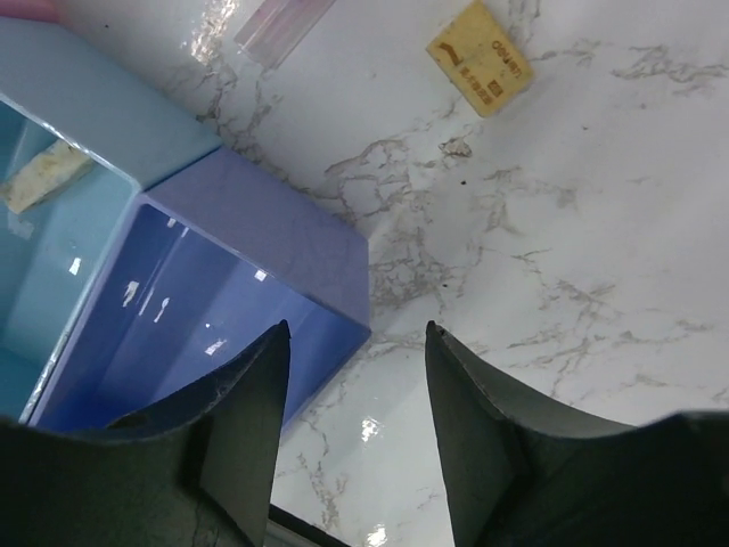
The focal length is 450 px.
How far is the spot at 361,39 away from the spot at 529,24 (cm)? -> 6.0
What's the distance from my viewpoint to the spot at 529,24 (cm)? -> 15.6
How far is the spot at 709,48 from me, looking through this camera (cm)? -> 15.6
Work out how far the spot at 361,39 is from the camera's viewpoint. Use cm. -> 16.1
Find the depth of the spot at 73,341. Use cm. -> 13.5
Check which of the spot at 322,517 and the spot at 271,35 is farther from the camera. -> spot at 322,517
